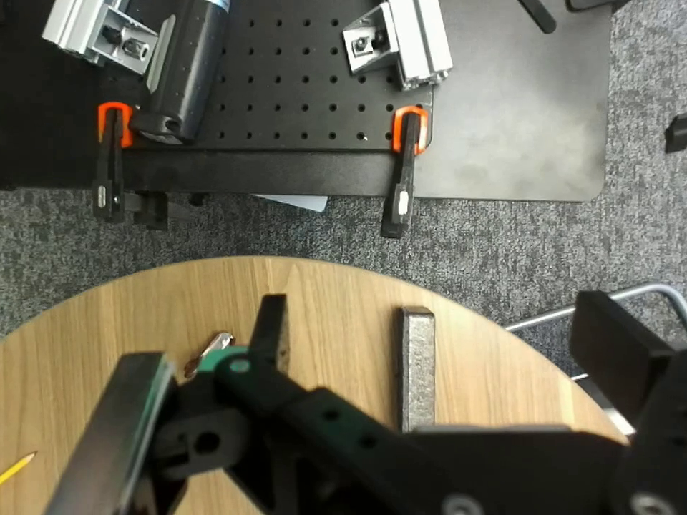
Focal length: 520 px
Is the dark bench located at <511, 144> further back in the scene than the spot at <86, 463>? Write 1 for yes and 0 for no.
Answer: 1
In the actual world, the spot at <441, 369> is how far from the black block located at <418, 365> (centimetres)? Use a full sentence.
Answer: distance from the spot at <441, 369> to the black block located at <418, 365> is roughly 4.4 cm
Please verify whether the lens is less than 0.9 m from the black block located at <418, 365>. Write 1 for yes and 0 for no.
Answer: 1
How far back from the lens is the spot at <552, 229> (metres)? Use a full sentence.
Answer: From where the picture was taken, the spot at <552, 229> is about 1.192 m away.
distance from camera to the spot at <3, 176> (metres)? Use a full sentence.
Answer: The spot at <3, 176> appears at a camera distance of 0.508 m.
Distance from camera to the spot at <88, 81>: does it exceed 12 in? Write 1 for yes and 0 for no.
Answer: 1
